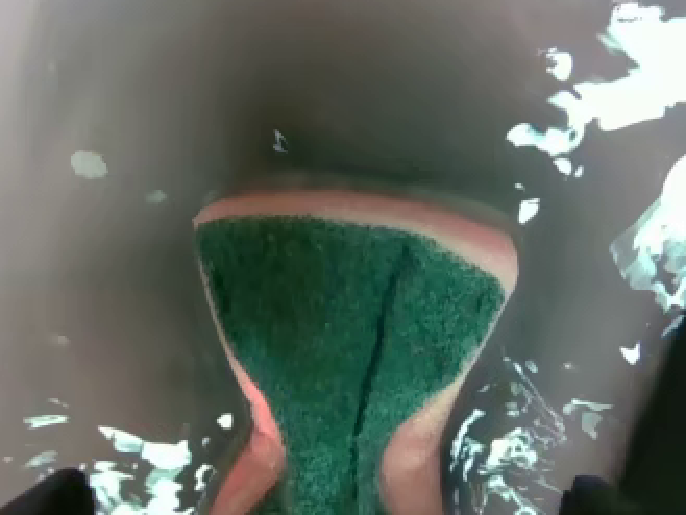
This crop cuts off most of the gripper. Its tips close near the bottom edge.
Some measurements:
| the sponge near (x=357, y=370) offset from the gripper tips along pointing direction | 0.4 in |
